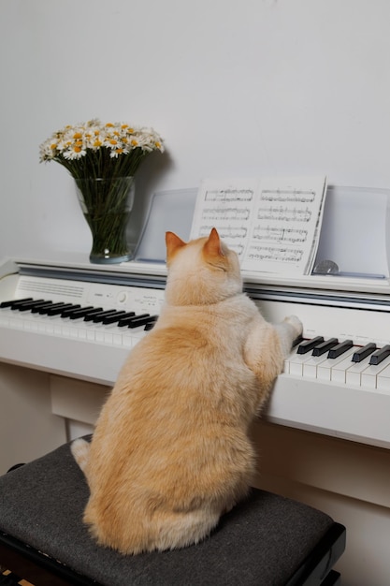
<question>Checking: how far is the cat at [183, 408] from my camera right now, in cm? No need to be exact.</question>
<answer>about 144 cm</answer>
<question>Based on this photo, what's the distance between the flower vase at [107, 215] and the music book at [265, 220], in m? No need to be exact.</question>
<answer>about 0.40 m</answer>
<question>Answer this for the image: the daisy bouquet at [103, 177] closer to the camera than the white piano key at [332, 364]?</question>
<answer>no</answer>
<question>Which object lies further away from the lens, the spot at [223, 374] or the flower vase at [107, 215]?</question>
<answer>the flower vase at [107, 215]</answer>
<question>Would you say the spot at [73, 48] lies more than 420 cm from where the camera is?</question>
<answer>no</answer>
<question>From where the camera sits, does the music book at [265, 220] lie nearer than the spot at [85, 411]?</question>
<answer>yes</answer>
